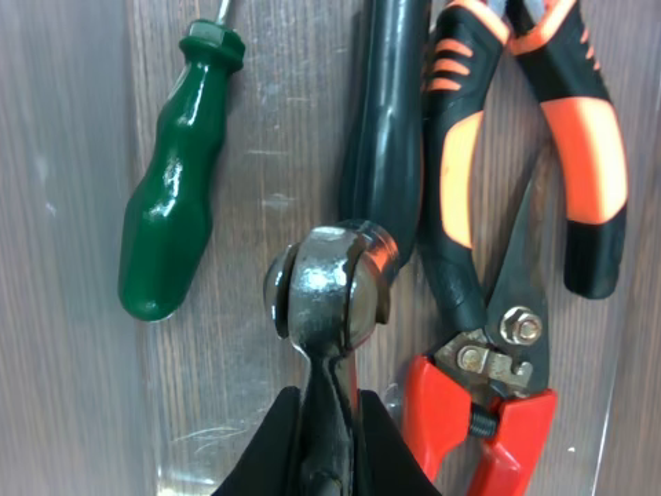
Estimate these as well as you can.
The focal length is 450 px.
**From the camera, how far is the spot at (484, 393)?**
5.6 in

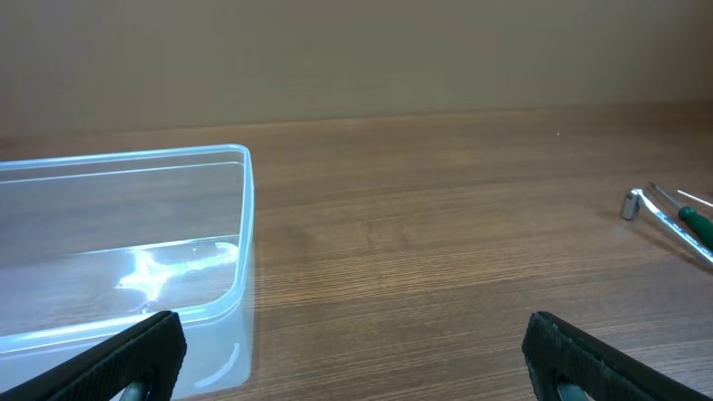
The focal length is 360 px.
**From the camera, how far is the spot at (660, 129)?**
23.6 in

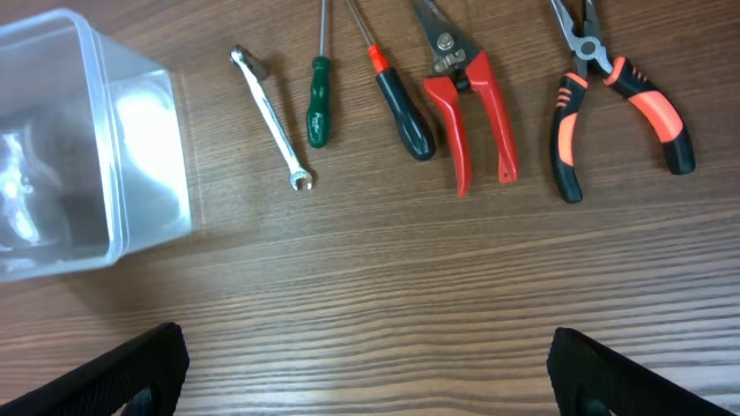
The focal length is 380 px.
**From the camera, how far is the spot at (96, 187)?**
15.2 in

